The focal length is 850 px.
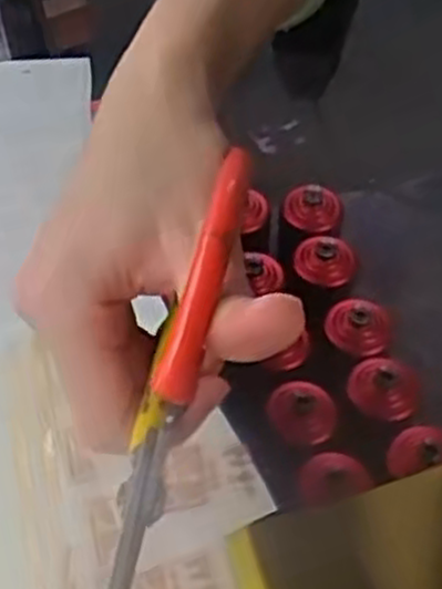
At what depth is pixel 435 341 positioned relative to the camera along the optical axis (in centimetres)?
124.2

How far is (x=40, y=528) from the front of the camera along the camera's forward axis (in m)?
0.415

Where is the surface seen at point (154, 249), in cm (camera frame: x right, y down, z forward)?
(-2.0, -1.4, 25.9)

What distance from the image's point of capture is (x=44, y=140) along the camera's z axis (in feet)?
1.956

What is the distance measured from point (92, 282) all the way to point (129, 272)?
12 millimetres

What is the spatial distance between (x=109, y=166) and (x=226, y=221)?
0.055m

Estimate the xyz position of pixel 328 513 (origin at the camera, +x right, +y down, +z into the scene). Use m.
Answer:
(0.066, 0.136, 0.538)

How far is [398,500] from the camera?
541mm

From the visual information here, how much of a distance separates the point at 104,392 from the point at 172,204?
0.203 ft

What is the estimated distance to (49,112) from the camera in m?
0.618

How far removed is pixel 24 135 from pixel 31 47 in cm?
142.0

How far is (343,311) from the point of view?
1041 mm

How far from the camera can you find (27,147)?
591mm

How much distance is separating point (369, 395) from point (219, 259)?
78.4 centimetres

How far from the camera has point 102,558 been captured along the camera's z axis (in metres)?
0.408

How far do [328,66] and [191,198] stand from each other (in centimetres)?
19.1

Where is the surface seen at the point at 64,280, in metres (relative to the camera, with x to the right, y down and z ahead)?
(-0.048, -0.004, 0.259)

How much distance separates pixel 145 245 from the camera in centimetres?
25.9
